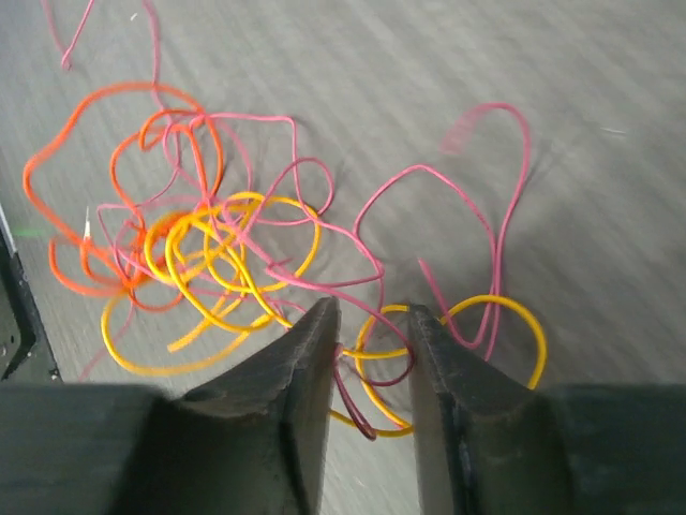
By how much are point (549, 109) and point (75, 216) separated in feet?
0.948

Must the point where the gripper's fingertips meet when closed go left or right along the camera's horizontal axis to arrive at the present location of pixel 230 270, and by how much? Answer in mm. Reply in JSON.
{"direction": "left", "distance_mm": 58}

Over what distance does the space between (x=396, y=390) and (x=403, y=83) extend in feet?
0.341

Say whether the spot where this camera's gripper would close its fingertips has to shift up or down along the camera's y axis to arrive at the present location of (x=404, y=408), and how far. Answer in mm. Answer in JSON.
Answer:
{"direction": "down", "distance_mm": 35}

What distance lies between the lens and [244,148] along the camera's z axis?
0.202 metres

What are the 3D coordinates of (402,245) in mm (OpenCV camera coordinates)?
(20, -4, 155)

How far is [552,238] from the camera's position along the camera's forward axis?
12.5 cm

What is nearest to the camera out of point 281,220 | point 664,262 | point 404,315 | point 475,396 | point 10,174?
point 475,396

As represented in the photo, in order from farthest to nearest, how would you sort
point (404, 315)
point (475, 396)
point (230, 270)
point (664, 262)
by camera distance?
point (230, 270) → point (404, 315) → point (664, 262) → point (475, 396)

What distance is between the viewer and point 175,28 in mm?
229

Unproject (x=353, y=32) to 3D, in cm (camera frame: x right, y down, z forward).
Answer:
(0.4, -7.9, 16.4)

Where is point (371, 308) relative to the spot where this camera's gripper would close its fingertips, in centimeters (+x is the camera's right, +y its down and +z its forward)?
(0.1, 0.1, 1.6)

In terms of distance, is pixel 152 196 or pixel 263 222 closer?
pixel 263 222

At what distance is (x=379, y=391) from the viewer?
165mm

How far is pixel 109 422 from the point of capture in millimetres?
34

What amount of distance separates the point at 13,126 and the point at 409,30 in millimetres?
338

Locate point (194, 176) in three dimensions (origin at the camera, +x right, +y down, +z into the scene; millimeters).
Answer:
(-70, -38, 225)

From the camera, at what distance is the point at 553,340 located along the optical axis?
126 mm

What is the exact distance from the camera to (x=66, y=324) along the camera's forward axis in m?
0.322

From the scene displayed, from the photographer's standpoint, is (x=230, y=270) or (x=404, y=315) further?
(x=230, y=270)

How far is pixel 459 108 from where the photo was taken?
0.459ft

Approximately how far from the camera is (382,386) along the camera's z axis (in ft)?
0.537

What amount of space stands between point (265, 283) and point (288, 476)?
13.1cm

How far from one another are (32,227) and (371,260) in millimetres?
297

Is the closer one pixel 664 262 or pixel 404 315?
pixel 664 262

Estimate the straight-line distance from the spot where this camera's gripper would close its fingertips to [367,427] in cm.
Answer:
4.7

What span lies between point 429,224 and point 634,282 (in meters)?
0.061
